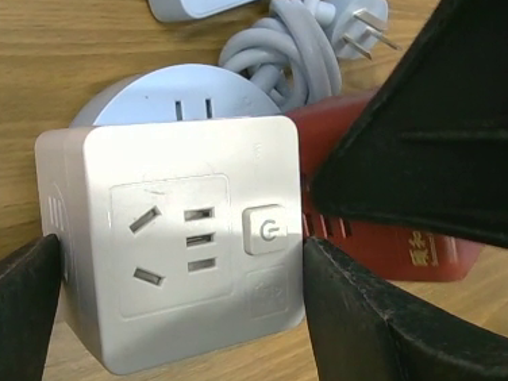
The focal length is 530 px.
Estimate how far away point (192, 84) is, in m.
0.194
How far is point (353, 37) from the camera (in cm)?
26.0
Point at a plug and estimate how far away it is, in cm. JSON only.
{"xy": [173, 216], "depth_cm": 12.6}
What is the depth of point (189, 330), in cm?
13.0
